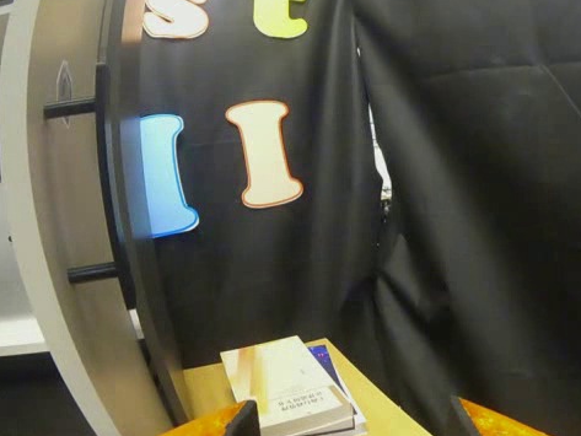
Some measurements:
How far apart are the spot at pixel (393, 214) and the spot at pixel (324, 0) in real space, point to point? Round it.
Answer:
78 cm
camera to the spot at pixel (324, 0) distance pls
Round it.
Answer:
103 cm
Give the depth of the spot at pixel (393, 214) relative to the camera. Round it.
Answer:
107 cm
depth from camera for the spot at pixel (489, 194)
Round it.
Answer:
71 cm
